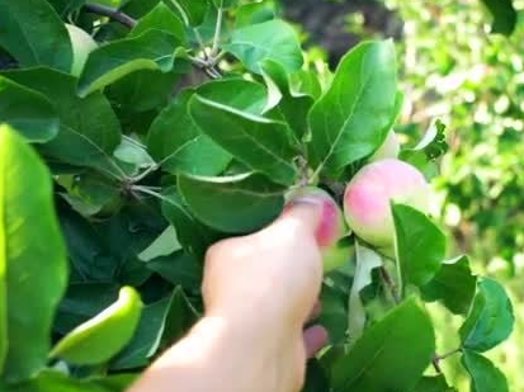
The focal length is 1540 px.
1. Estimate the distance that separates the ripe red apple at (379, 198) and the large green leaf at (354, 108).
A. 15.3 centimetres B. 7.4 centimetres C. 3.6 centimetres D. 1.7 centimetres
B
2. Estimate the distance that separates pixel (61, 105) and the green apple at (80, 47).
A. 5.9 centimetres B. 11.3 centimetres
B
3. Estimate the distance that separates pixel (258, 185) and pixel (109, 249).
A. 15.8 centimetres B. 24.4 centimetres C. 10.3 centimetres
A
4. From where this photo was taken, how far away is pixel (258, 185)?
A. 65.3 centimetres B. 21.7 centimetres C. 37.6 centimetres D. 113.2 centimetres
D
